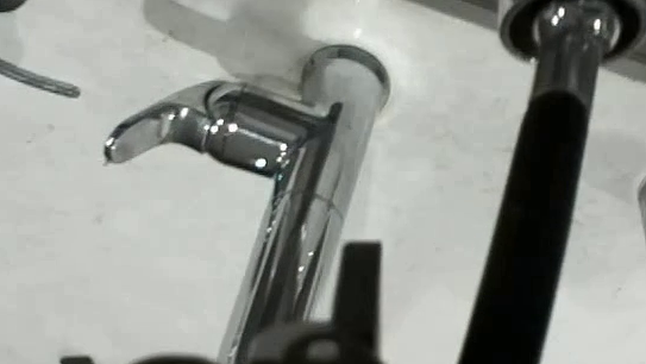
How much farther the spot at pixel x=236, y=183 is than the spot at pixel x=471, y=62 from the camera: 9.9cm.
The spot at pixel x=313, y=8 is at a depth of 47.5cm.
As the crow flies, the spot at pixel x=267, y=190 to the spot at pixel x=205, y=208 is 4.9cm.
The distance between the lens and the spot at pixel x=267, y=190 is 57.6cm.
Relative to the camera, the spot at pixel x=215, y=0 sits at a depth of 48.5cm.
